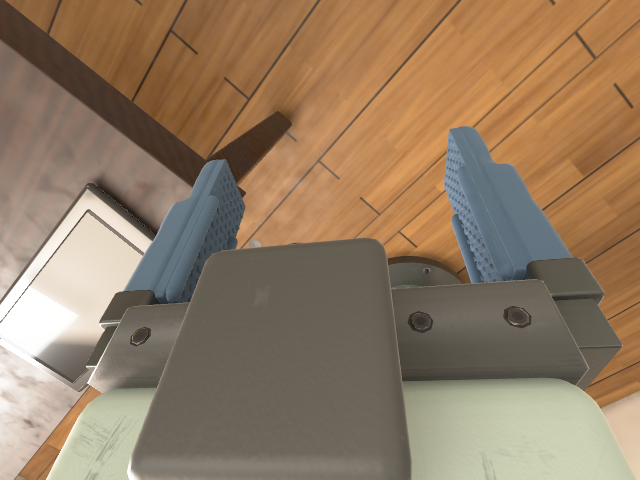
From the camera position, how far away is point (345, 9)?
890 millimetres

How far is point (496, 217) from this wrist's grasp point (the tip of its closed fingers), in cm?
7.5

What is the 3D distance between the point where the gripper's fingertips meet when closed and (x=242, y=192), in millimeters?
231

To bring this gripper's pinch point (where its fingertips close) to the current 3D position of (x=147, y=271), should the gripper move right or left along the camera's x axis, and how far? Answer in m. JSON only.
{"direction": "left", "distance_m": 0.061}

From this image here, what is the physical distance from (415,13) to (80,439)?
106.4 cm

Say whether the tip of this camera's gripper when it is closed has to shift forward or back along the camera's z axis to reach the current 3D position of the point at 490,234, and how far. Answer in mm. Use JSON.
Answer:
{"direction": "back", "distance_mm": 60}

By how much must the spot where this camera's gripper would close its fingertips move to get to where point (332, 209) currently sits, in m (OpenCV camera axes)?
(0.034, -0.071, 0.997)

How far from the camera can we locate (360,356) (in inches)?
1.64

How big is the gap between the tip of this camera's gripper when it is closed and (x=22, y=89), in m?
0.299

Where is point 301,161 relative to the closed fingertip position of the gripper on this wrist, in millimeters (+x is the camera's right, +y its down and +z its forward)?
(-66, -217, 931)

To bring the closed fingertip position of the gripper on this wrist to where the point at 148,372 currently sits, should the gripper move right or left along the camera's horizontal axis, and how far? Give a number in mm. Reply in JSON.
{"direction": "left", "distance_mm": 42}

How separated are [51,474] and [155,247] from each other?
68mm

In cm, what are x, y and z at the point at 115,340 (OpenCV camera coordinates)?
(-4.6, 2.3, 7.8)

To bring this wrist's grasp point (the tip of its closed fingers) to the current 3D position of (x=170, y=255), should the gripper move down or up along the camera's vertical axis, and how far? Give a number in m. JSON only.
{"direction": "down", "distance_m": 0.036}

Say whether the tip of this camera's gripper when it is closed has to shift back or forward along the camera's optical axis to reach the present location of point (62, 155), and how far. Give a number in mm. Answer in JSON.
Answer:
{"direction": "forward", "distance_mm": 153}

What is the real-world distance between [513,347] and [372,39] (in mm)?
1023

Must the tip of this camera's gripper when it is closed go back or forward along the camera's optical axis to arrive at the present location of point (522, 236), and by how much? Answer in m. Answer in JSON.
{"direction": "back", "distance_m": 0.065}

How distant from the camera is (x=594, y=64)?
0.898m

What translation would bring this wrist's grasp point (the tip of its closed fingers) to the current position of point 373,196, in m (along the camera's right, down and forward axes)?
(0.166, -0.111, 0.964)

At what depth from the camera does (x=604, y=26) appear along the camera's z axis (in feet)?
2.818
